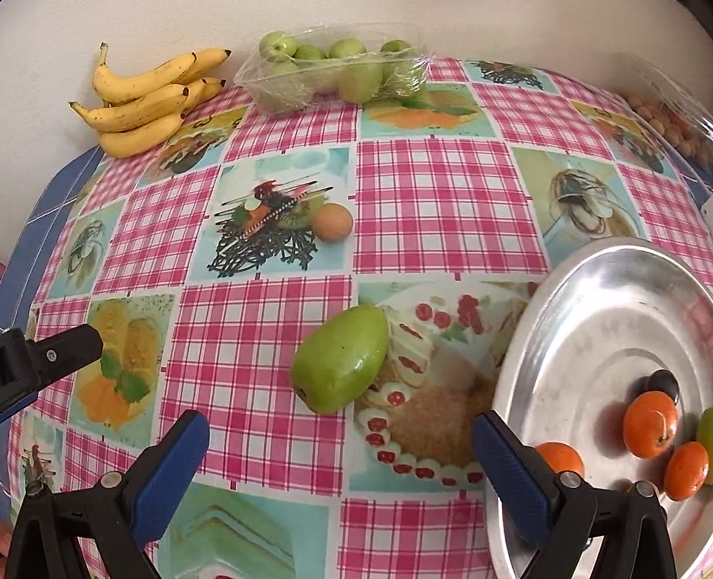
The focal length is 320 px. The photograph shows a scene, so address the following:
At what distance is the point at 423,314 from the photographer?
0.17 m

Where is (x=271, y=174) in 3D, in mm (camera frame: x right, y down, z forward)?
(-68, -96, 238)

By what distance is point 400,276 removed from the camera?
18.3 centimetres

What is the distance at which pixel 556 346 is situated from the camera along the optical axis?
14.7cm

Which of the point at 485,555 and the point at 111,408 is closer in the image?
the point at 485,555

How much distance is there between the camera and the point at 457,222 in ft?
0.64

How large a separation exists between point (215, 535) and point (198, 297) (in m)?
0.16

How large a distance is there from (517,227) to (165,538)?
309 millimetres

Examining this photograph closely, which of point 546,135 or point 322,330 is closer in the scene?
point 322,330

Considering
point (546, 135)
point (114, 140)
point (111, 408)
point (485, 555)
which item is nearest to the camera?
point (485, 555)

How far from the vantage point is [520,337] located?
0.12m

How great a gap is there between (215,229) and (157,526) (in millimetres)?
211

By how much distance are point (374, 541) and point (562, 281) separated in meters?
0.16

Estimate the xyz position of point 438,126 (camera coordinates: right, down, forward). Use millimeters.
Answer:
(71, -141, 238)

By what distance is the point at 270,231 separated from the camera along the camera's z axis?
0.21 metres

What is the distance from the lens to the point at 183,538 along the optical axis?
123 millimetres

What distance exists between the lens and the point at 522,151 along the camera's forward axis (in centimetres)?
21.6
